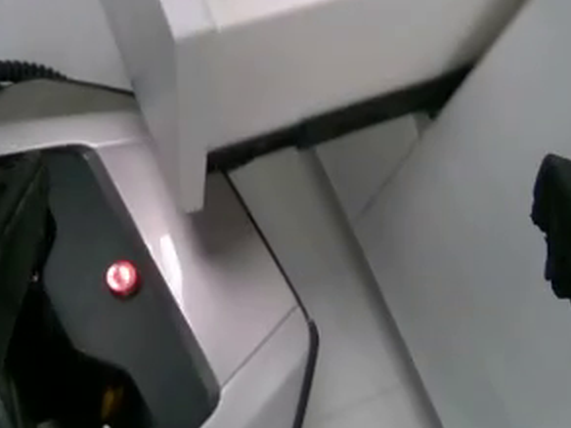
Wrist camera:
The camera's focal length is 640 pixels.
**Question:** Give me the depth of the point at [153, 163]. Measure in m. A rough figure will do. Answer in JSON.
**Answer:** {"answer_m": 0.55}

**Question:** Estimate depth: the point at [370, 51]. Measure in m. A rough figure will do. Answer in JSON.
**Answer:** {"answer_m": 0.39}

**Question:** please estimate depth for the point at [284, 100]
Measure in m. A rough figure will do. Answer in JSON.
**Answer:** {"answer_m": 0.41}

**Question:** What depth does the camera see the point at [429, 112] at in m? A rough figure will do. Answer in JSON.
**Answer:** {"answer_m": 0.49}

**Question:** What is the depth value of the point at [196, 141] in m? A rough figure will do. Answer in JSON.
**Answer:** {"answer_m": 0.36}

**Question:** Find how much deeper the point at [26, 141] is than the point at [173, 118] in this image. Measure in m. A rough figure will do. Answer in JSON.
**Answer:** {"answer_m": 0.21}

